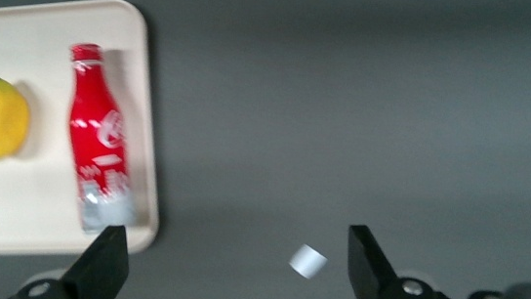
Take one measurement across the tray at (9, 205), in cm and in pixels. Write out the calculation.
Actual size: about 27.3 cm
Edge pixels: (44, 5), (49, 252)
Apparent size = sqrt((49 - 44)^2 + (252 - 5)^2) = 247 px
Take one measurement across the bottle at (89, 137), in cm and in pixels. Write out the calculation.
Actual size: about 4.9 cm
Edge pixels: (71, 140), (123, 133)
Apparent size = sqrt((123 - 71)^2 + (140 - 133)^2) = 52 px
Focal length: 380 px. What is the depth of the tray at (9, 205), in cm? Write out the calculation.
Distance from the camera = focal length * actual size / apparent size = 380 * 27.3 / 247 = 42.0 cm
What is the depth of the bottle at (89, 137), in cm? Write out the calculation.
Distance from the camera = focal length * actual size / apparent size = 380 * 4.9 / 52 = 35.8 cm
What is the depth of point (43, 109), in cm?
41.5
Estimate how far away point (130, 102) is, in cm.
40.9
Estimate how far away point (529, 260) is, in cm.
37.4
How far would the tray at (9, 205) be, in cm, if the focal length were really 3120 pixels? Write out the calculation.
Distance from the camera = focal length * actual size / apparent size = 3120 * 27.3 / 247 = 344.8 cm
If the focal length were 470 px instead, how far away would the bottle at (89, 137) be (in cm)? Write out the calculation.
Distance from the camera = focal length * actual size / apparent size = 470 * 4.9 / 52 = 44.3 cm
